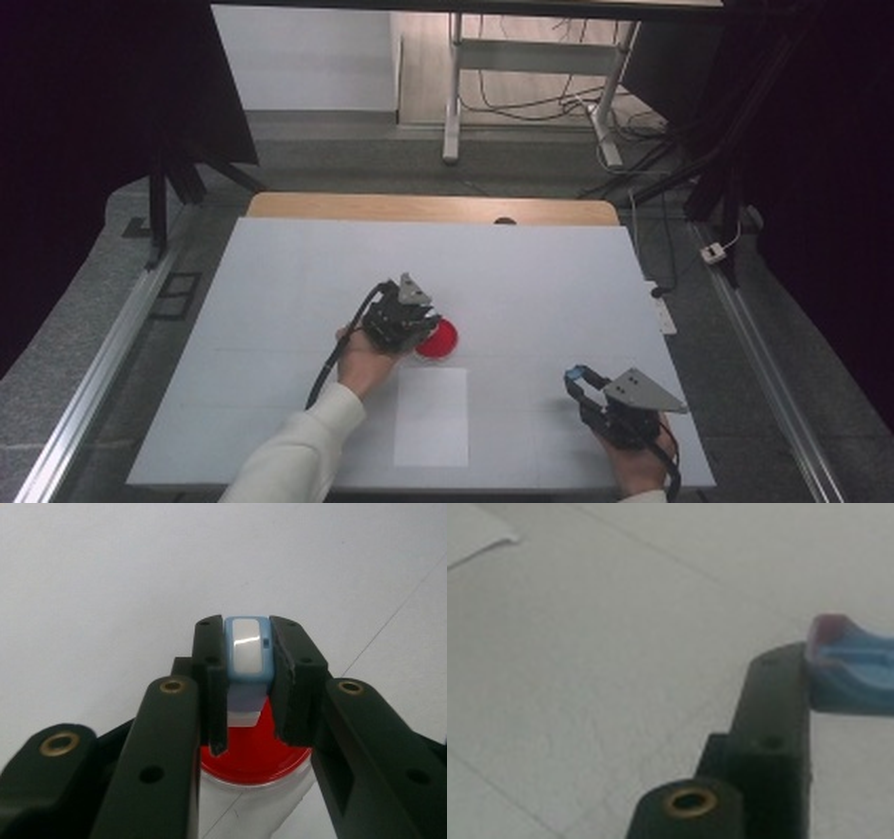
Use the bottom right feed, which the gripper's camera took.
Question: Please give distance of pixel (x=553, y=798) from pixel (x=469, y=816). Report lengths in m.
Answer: 0.018

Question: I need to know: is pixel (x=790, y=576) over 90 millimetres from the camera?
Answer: Yes.

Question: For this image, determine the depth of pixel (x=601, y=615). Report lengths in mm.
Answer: 205

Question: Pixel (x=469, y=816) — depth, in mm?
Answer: 162

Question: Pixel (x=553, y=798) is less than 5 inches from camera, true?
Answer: No.

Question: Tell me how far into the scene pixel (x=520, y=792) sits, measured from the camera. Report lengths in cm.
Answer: 16.5

